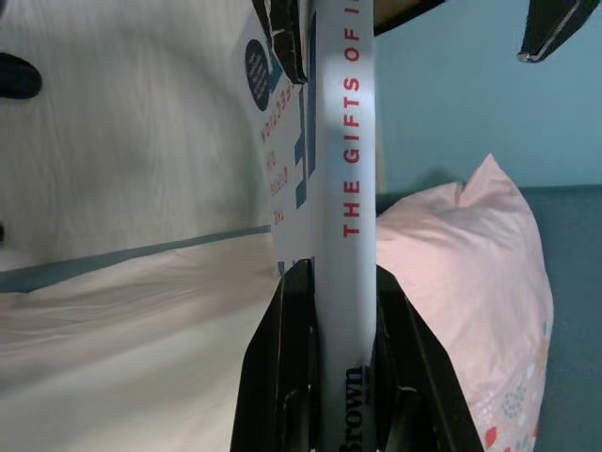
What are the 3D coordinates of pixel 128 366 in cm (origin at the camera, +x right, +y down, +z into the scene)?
(-16.1, 13.8, 35.1)

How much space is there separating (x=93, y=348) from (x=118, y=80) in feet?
1.777

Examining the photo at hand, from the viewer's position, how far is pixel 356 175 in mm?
78

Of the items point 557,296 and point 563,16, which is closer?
point 563,16

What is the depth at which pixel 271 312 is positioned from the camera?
7.8cm

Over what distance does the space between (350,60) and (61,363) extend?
0.373m

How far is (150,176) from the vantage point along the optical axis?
0.740 meters

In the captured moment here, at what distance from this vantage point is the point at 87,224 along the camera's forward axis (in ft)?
2.257

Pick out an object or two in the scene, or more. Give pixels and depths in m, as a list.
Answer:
- pale grey book (343, 188): 0.077 m

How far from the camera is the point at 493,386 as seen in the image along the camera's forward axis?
496 millimetres

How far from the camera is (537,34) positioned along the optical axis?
9.1cm

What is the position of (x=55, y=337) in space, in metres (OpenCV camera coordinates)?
(-0.232, 0.112, 0.355)

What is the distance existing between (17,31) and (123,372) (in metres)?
0.617

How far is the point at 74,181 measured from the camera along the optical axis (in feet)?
2.219

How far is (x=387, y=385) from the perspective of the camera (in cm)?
6.8

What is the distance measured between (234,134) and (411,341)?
0.807 m

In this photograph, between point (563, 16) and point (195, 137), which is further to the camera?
point (195, 137)
